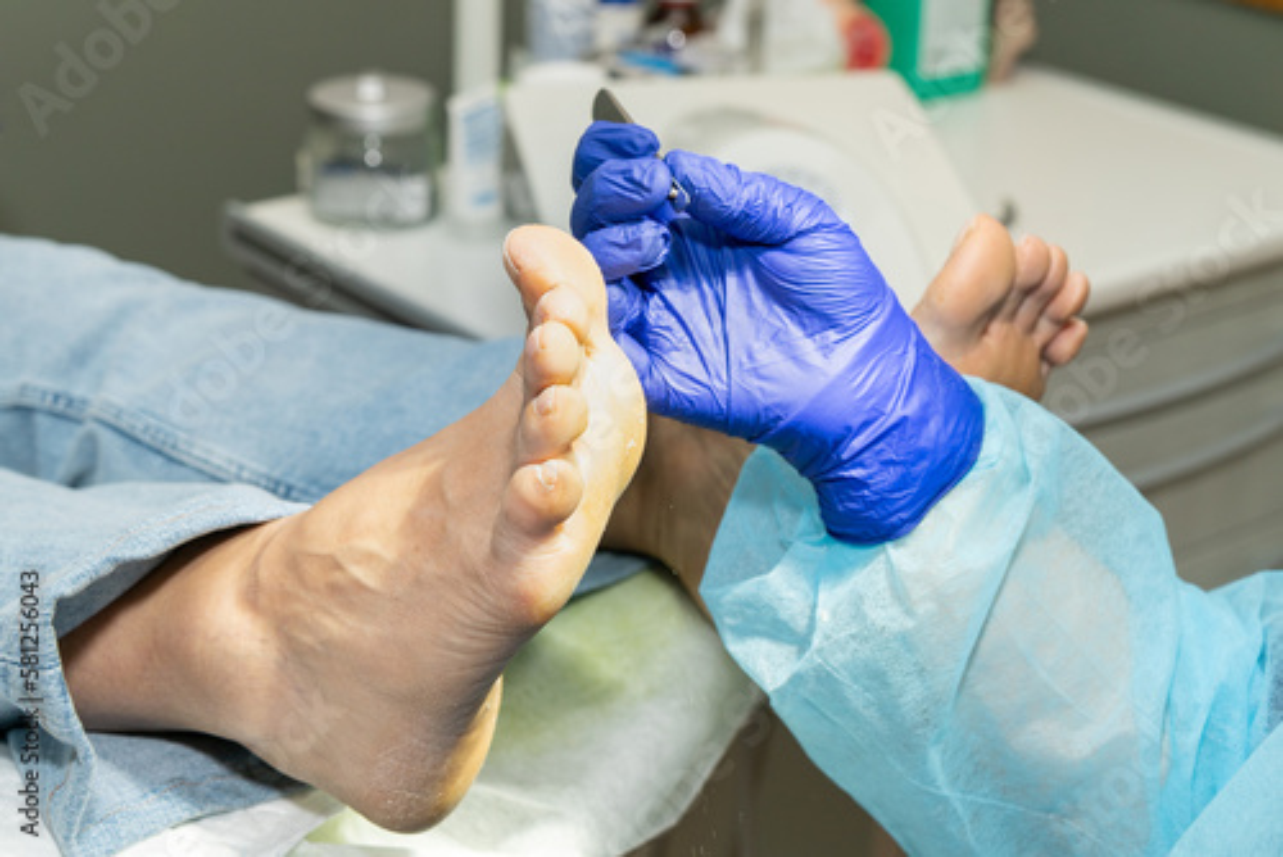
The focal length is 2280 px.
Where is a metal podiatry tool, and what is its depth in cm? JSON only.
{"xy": [622, 116], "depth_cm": 82.0}
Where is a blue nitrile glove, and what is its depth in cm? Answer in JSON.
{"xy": [773, 329], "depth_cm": 81.0}
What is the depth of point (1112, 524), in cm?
85.7
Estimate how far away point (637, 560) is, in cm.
94.8
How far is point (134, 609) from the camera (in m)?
0.816
